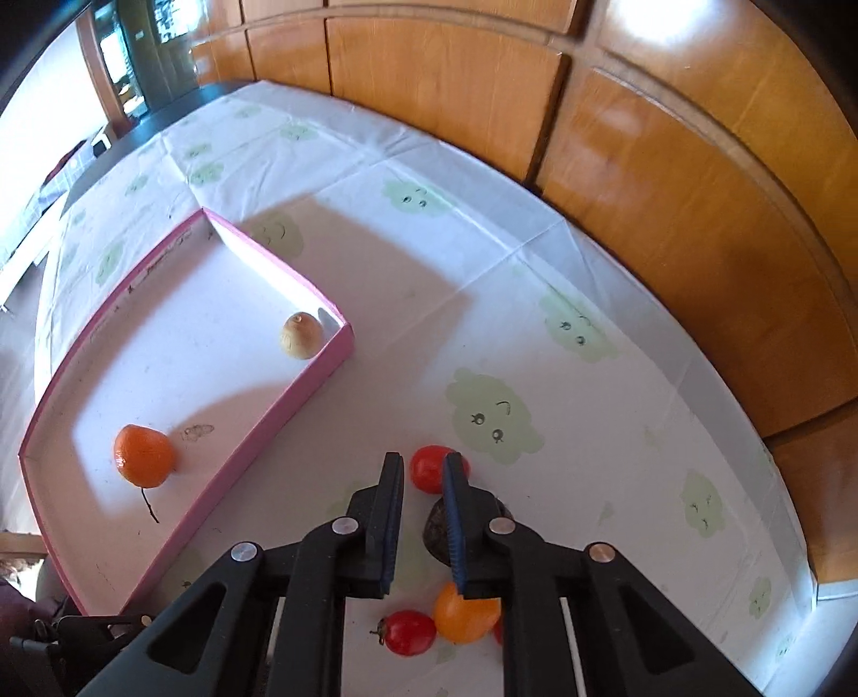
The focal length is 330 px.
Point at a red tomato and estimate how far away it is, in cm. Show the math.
Location: (427, 463)
Endpoints: (422, 490), (436, 445)
Span in pixels = √((436 - 422)² + (490 - 445)²) = 47 px
Actual span ≈ 2.5 cm
Distance = focal length × actual span / span in pixels = 330 × 2.5 / 47 = 17.6 cm
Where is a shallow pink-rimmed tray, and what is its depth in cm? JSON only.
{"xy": [180, 354], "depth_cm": 18.5}
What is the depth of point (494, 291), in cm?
22.1
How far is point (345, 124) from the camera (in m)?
0.305
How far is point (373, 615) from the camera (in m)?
0.144
